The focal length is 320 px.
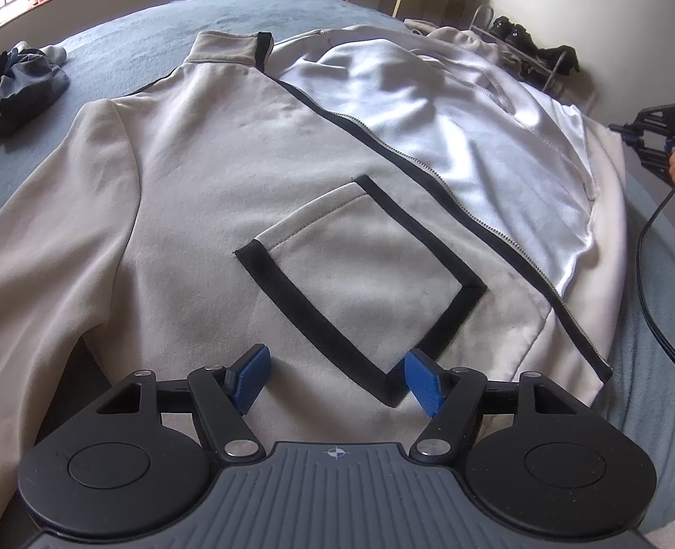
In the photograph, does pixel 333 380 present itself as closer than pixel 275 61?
Yes

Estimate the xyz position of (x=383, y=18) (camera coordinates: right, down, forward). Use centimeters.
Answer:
(11.1, -62.2, 60.2)

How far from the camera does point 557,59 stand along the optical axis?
86.3 centimetres

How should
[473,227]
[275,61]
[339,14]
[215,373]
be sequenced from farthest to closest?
[339,14] > [275,61] > [473,227] > [215,373]

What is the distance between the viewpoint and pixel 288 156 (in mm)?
220

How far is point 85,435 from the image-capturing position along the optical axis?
0.05 metres

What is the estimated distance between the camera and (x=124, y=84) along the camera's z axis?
26.7 centimetres

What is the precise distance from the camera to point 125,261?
0.483 ft

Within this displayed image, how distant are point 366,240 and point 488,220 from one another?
0.11 metres

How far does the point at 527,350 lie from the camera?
17.1cm

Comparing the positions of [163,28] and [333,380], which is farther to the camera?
[163,28]

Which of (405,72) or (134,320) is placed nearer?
(134,320)

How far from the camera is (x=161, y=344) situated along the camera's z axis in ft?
0.43

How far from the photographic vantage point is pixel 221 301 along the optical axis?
152 mm

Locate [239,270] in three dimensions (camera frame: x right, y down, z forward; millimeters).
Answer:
(-51, -2, 163)

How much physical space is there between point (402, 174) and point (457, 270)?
0.09 m

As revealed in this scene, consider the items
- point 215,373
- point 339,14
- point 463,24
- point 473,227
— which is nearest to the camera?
point 215,373

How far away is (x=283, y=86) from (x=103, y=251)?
22.3 cm

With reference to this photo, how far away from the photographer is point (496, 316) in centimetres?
18.5

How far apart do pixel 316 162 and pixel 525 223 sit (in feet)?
0.57

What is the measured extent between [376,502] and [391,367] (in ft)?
0.37

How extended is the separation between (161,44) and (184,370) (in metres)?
0.49

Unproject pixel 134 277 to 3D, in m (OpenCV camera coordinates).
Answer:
(-0.105, 0.002, 0.145)
